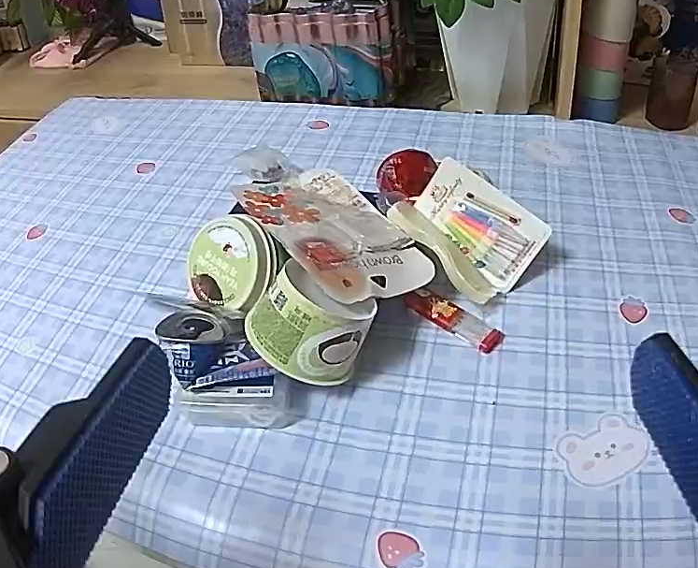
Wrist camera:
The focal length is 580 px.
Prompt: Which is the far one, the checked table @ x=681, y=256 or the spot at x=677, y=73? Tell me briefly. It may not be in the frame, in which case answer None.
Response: It's the spot at x=677, y=73.

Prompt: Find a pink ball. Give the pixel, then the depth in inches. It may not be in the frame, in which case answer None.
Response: None

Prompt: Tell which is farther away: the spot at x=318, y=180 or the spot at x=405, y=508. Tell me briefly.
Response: Looks like the spot at x=318, y=180.

